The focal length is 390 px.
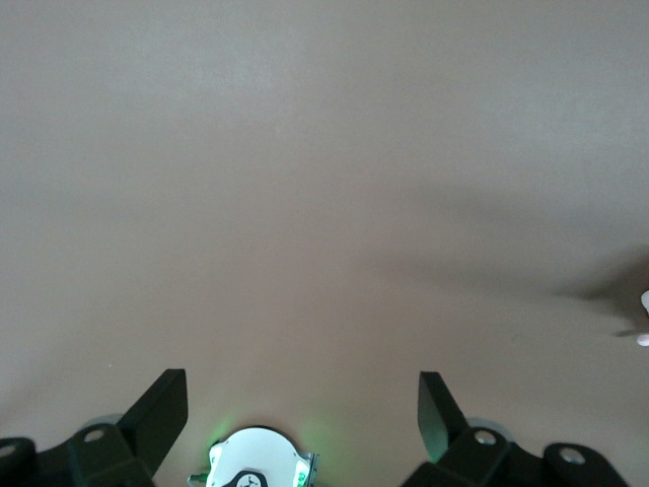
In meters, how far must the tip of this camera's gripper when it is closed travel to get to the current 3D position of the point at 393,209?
0.426

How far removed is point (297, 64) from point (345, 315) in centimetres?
36.6

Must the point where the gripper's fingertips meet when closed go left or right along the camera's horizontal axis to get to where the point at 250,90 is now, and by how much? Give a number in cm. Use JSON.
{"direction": "left", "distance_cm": 9.2}

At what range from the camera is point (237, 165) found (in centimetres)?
55.7

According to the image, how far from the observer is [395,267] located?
585 mm

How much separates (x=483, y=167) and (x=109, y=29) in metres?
0.533

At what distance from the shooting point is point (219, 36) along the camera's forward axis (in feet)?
1.665

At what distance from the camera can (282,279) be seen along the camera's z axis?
604mm

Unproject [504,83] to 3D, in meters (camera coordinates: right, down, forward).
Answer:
(0.228, -0.211, 0.502)

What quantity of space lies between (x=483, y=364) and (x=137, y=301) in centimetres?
56.4

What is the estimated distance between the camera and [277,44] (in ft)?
1.660

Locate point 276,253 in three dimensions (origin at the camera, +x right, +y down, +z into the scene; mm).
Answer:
(-77, 8, 592)

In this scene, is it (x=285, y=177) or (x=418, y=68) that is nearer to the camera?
(x=418, y=68)

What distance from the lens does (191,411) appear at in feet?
2.269

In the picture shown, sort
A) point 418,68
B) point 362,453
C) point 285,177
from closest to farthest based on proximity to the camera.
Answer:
1. point 418,68
2. point 285,177
3. point 362,453

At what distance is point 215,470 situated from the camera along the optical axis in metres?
0.670

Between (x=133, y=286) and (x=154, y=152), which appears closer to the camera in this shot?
(x=154, y=152)

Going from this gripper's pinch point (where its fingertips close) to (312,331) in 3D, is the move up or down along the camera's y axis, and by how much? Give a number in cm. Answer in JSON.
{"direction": "down", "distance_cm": 7.1}

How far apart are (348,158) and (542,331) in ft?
1.296

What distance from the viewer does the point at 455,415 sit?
11.8cm

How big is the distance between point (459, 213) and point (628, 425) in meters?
0.460

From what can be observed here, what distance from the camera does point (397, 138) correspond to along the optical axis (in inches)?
20.95

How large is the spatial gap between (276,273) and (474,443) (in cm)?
51.2

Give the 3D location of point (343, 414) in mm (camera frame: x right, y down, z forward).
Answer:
(27, 285, 671)

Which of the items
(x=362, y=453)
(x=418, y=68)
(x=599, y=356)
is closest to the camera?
(x=418, y=68)

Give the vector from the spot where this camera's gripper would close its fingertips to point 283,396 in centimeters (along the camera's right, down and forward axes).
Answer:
(-6.5, 19.1, 50.5)
